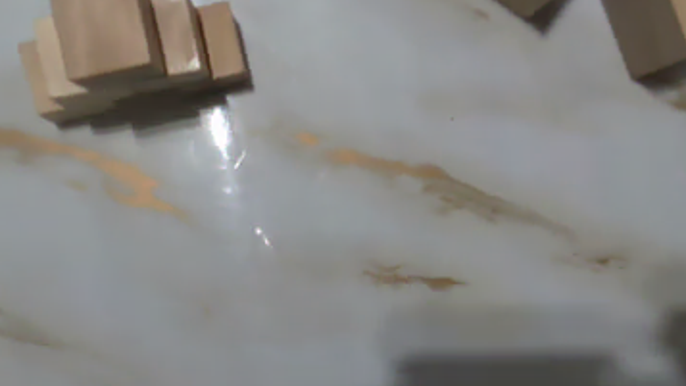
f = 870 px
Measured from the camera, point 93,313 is 382 millimetres away.
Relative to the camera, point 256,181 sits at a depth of 388 millimetres.
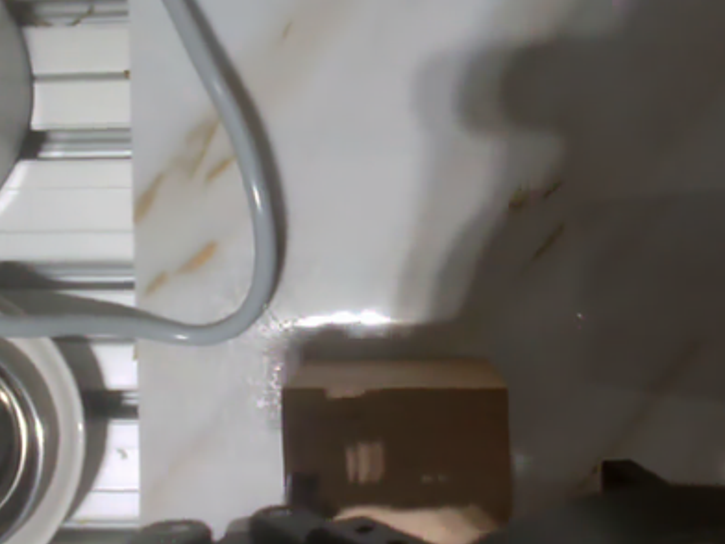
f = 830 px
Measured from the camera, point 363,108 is 277 millimetres away.
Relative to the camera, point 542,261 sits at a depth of 275 millimetres.
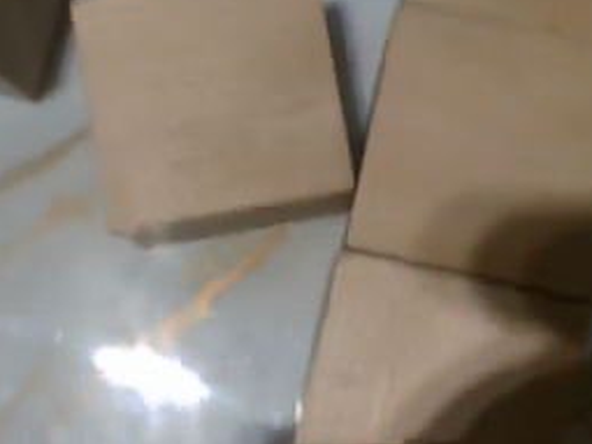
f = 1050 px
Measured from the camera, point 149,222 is 250 millimetres away.
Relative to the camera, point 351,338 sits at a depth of 248 millimetres.
